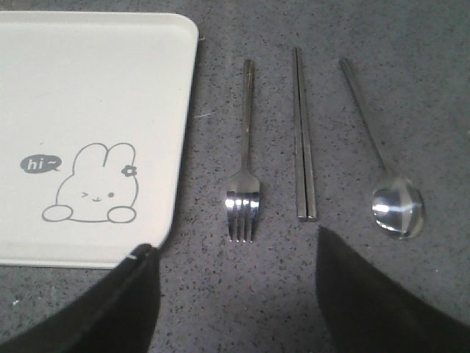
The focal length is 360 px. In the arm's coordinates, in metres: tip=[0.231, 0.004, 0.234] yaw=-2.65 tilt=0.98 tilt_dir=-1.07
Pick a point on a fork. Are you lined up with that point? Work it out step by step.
Fork: pixel (244, 166)
Going straight down, the gripper lands at: (246, 342)
Error right in the picture ≈ 0.002 m
Error up in the picture ≈ 0.122 m
Picture right, in the arm's axes = (cos(yaw), sin(yaw)) = (cos(-2.65), sin(-2.65)) = (-0.882, -0.472)
Picture up, in the arm's axes = (-sin(yaw), cos(yaw)) = (0.472, -0.882)
Move = error right · picture right + error up · picture up = 0.002 · (-0.882, -0.472) + 0.122 · (0.472, -0.882) = (0.056, -0.109) m
New position = tip + move = (0.231, 0.004) + (0.056, -0.109) = (0.287, -0.105) m
Distance to move = √(0.056² + (-0.109)²) = 0.123 m
Lined up (within 0.02 m)? 0.123 ≥ 0.02, so no
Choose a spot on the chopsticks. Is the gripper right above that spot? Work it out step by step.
Chopsticks: pixel (303, 140)
Going straight down, the gripper lands at: (246, 342)
Error right in the picture ≈ 0.051 m
Error up in the picture ≈ 0.148 m
Picture right, in the arm's axes = (cos(yaw), sin(yaw)) = (cos(-2.65), sin(-2.65)) = (-0.882, -0.472)
Picture up, in the arm's axes = (-sin(yaw), cos(yaw)) = (0.472, -0.882)
Move = error right · picture right + error up · picture up = 0.051 · (-0.882, -0.472) + 0.148 · (0.472, -0.882) = (0.025, -0.155) m
New position = tip + move = (0.231, 0.004) + (0.025, -0.155) = (0.256, -0.151) m
Distance to move = √(0.025² + (-0.155)²) = 0.157 m
Lined up (within 0.02 m)? 0.157 ≥ 0.02, so no
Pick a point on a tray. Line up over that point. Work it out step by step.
Tray: pixel (88, 88)
Going straight down, the gripper lands at: (246, 342)
Error right in the picture ≈ -0.138 m
Error up in the picture ≈ 0.211 m
Picture right, in the arm's axes = (cos(yaw), sin(yaw)) = (cos(-2.65), sin(-2.65)) = (-0.882, -0.472)
Picture up, in the arm's axes = (-sin(yaw), cos(yaw)) = (0.472, -0.882)
Move = error right · picture right + error up · picture up = -0.138 · (-0.882, -0.472) + 0.211 · (0.472, -0.882) = (0.221, -0.121) m
New position = tip + move = (0.231, 0.004) + (0.221, -0.121) = (0.452, -0.117) m
Distance to move = √(0.221² + (-0.121)²) = 0.252 m
Lined up before moving (within 0.02 m)? 0.252 ≥ 0.02, so no
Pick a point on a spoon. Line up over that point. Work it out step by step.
Spoon: pixel (386, 166)
Going straight down, the gripper lands at: (246, 342)
Error right in the picture ≈ 0.112 m
Error up in the picture ≈ 0.122 m
Picture right, in the arm's axes = (cos(yaw), sin(yaw)) = (cos(-2.65), sin(-2.65)) = (-0.882, -0.472)
Picture up, in the arm's axes = (-sin(yaw), cos(yaw)) = (0.472, -0.882)
Move = error right · picture right + error up · picture up = 0.112 · (-0.882, -0.472) + 0.122 · (0.472, -0.882) = (-0.041, -0.160) m
New position = tip + move = (0.231, 0.004) + (-0.041, -0.160) = (0.190, -0.156) m
Distance to move = √((-0.041)² + (-0.160)²) = 0.165 m
Lined up before moving (within 0.02 m)? 0.165 ≥ 0.02, so no
